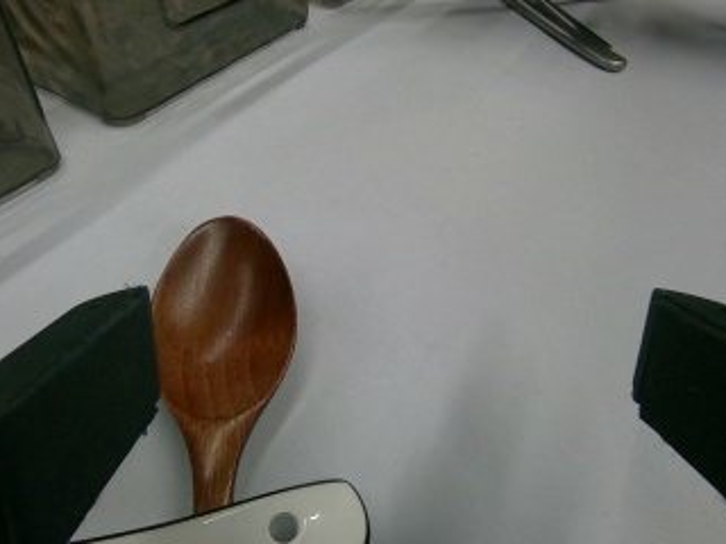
measured depth of the wooden spoon near <223, 329>: 14 cm.
depth at pixel <652, 261>: 20 cm.
pixel <207, 202> depth estimate: 19 cm.
nearer the camera, pixel <57, 89> or pixel <37, 517>: Pixel <37, 517>.
pixel <318, 400> range from camera: 14 cm.
proximity winner pixel <153, 60> vs pixel <125, 304>: Pixel <125, 304>.
d(pixel <125, 304>, the wooden spoon near <223, 329>): 7 cm.
